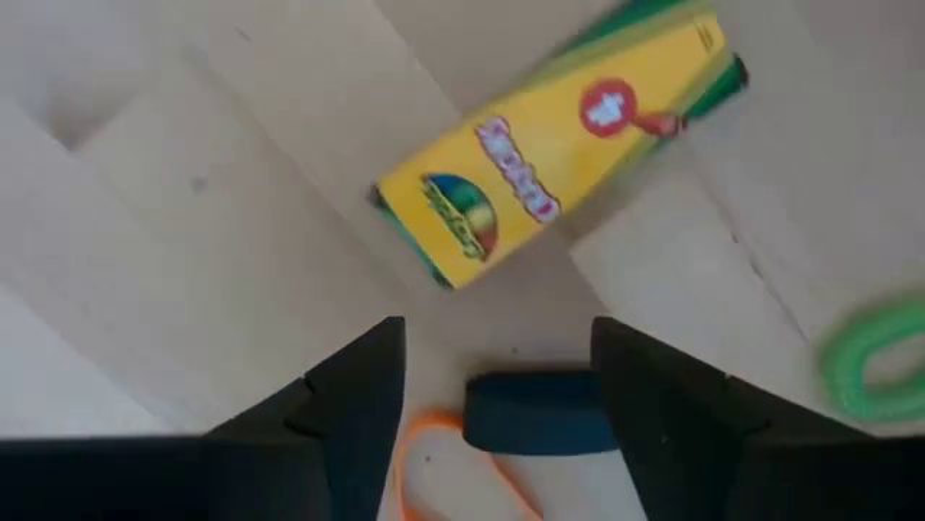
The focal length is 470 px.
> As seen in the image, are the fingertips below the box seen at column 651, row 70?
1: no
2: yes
2
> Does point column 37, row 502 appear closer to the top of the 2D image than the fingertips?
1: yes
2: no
2
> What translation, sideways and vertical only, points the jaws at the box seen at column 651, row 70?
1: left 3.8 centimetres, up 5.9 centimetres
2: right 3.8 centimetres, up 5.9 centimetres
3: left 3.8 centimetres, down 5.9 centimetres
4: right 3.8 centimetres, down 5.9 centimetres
2
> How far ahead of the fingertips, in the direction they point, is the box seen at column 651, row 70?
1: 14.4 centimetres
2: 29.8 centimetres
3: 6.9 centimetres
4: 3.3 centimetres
4
